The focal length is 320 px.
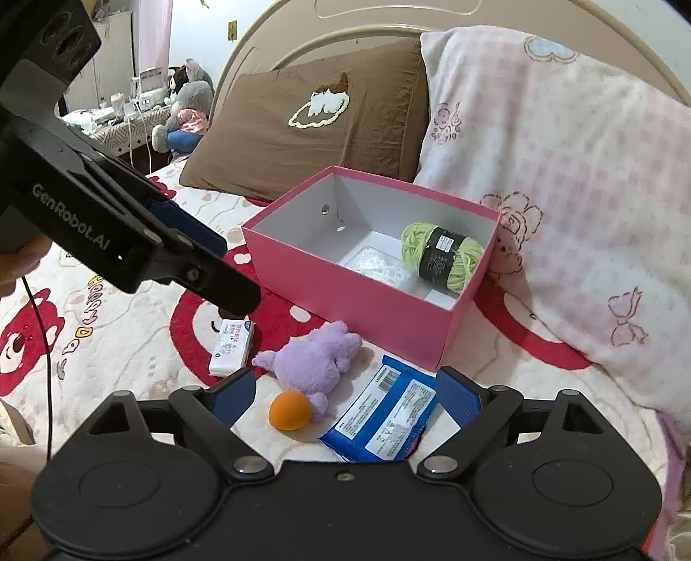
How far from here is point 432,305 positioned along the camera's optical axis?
0.29m

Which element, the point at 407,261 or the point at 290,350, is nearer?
the point at 290,350

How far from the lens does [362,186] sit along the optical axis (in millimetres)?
488

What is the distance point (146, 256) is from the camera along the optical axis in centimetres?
12.0

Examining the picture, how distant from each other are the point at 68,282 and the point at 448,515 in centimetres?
72.3

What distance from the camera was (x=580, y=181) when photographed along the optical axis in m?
0.30

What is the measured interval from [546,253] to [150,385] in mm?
527

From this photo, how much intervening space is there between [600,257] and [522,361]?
0.17m

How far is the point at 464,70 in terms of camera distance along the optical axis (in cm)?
34.8

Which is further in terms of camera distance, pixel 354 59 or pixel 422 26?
pixel 354 59

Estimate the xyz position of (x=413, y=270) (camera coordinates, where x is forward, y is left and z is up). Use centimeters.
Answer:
(42.7, -9.1, 3.8)

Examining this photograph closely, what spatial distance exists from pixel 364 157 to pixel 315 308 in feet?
0.89

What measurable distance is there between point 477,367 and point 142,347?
16.98 inches

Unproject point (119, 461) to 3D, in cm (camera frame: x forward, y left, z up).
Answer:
(4.9, 4.8, -3.5)

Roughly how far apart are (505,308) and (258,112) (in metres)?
0.65

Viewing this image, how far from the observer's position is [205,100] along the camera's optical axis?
1.05 meters

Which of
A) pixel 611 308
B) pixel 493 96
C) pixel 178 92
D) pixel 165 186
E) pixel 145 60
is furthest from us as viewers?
pixel 145 60

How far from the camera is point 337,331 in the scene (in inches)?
14.24

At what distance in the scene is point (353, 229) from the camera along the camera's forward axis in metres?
0.54

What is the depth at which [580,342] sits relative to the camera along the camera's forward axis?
32.6 cm

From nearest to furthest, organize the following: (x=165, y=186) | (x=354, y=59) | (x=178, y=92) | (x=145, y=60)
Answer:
(x=354, y=59), (x=165, y=186), (x=178, y=92), (x=145, y=60)

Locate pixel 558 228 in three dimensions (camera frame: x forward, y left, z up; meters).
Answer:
(0.343, -0.274, 0.090)
